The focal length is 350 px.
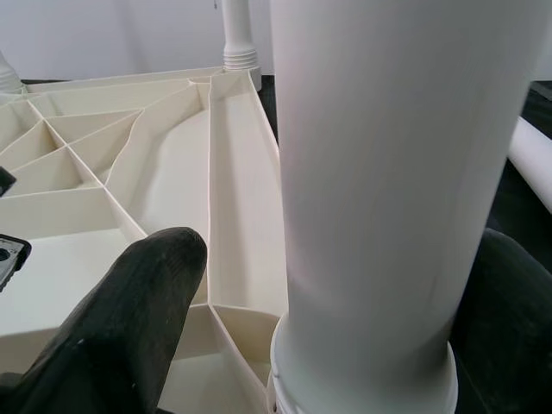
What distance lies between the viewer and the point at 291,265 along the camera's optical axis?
67 mm

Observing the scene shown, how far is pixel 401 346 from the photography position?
0.065m

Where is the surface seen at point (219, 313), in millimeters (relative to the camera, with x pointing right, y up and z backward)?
(-19, -39, -120)

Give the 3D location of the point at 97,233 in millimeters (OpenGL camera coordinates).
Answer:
(-113, -21, -222)

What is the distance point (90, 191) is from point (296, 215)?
0.637ft

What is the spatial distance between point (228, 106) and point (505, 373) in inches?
14.85

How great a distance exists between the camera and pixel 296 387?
75mm

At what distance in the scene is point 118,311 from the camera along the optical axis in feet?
0.192

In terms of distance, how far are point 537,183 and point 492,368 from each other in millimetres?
243

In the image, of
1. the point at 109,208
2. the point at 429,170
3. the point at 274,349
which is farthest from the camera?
the point at 109,208

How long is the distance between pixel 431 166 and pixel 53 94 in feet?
1.569

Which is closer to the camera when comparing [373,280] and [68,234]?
[373,280]

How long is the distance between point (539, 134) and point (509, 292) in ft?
0.955

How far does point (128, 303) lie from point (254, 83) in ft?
1.377

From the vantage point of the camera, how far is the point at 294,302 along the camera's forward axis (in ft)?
0.232

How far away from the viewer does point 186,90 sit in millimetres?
407

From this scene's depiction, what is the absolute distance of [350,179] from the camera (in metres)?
0.052

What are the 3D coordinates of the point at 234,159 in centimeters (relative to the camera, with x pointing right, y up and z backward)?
(-3.3, 3.4, -28.7)

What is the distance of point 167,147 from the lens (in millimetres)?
318

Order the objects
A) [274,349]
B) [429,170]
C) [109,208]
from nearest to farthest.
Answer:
[429,170]
[274,349]
[109,208]

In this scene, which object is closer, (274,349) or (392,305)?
(392,305)

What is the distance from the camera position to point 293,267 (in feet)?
0.218
